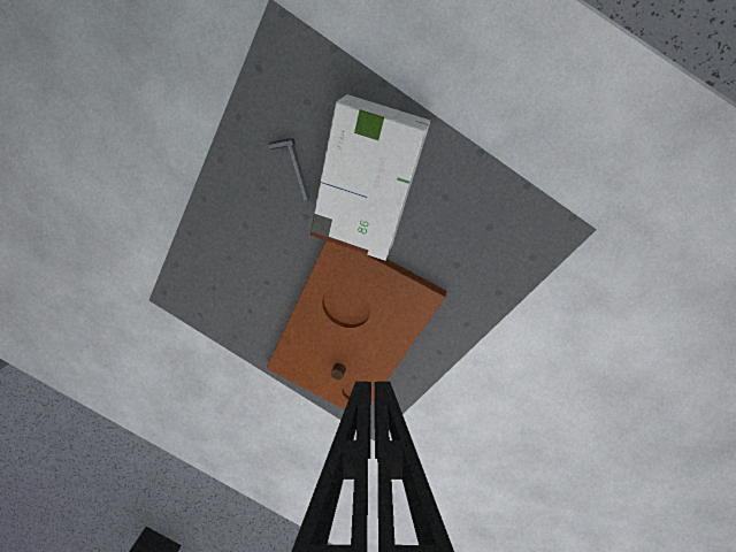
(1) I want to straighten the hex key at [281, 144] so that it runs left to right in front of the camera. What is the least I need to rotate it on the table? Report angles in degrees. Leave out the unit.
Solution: 77
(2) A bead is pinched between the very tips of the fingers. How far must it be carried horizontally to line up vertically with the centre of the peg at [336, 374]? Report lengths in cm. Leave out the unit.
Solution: 22.7
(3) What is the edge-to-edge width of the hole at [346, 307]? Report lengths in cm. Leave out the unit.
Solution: 4.4
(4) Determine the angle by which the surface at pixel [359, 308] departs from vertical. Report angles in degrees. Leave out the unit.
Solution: 90
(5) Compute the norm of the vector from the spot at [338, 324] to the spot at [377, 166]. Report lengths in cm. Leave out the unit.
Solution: 16.2
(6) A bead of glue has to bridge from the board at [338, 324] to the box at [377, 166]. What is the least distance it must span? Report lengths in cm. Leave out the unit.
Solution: 0.5
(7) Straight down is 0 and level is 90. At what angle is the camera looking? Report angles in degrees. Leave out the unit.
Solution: 33
